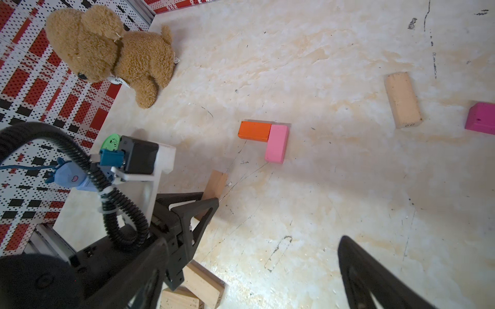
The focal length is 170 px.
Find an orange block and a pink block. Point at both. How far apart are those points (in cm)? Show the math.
Orange block: pixel (255, 131), depth ≈ 31.2 cm
Pink block: pixel (279, 131), depth ≈ 29.4 cm
Difference across the image ≈ 4.0 cm
Depth difference = 31.2 - 29.4 = 1.8 cm
Straight-line distance = √(difference across the image² + depth difference²) = √(4.0² + 1.8²) = 4.4 cm
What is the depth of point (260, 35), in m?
0.400
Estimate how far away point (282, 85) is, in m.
0.337
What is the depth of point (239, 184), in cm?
30.9
